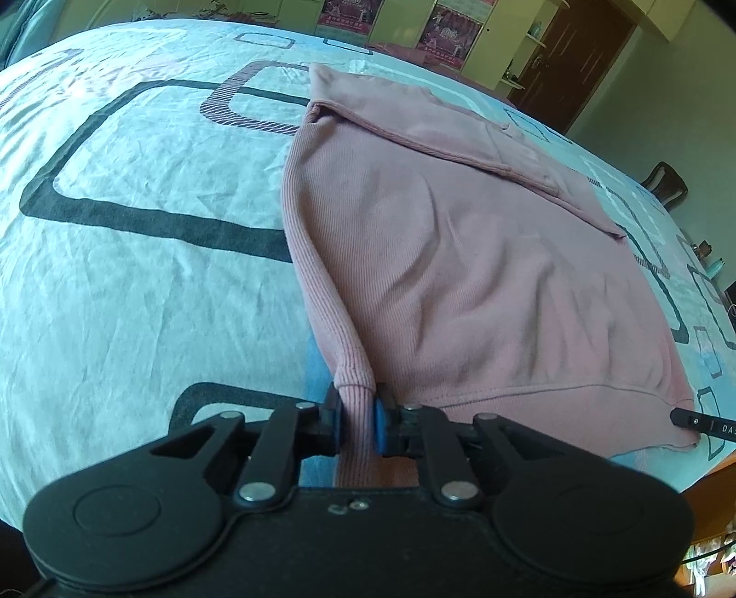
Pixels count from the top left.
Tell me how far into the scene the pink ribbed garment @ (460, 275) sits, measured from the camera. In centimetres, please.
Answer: Somewhere near 22.0cm.
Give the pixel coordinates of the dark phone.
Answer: I don't see the dark phone anywhere in the frame.
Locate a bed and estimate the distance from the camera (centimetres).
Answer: (137, 275), 14.6cm
